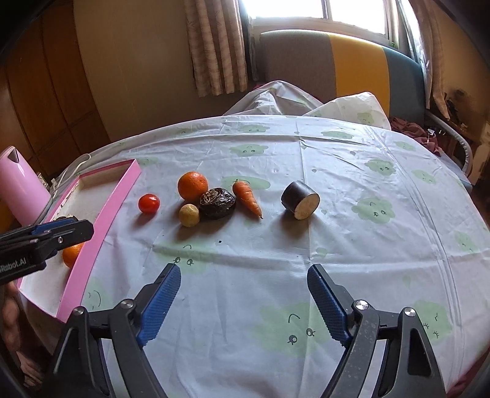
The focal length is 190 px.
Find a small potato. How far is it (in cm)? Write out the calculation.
Location: (189, 213)
Edge pixels: (189, 204), (189, 227)
Size in pixels = 227 - 204 = 23 px
Real size: about 2.5 cm
Depth = focal length * real size / size in pixels = 190 * 2.5 / 23 = 20.7 cm
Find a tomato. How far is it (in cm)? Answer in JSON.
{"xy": [148, 203], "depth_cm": 22.2}
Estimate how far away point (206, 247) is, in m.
0.186
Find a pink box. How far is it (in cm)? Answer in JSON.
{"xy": [96, 197], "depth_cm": 28.1}
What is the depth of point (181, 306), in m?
0.143
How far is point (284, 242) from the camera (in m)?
0.180
